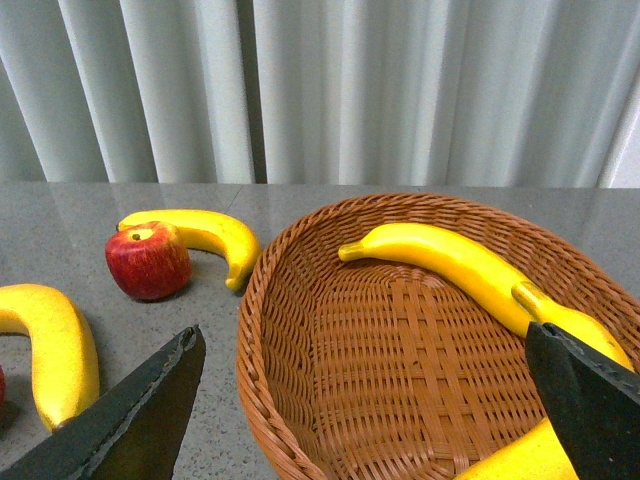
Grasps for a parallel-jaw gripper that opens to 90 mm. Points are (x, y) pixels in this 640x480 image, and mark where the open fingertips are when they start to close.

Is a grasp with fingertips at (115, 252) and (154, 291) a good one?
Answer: Yes

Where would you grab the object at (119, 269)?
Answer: [[102, 277], [192, 250]]

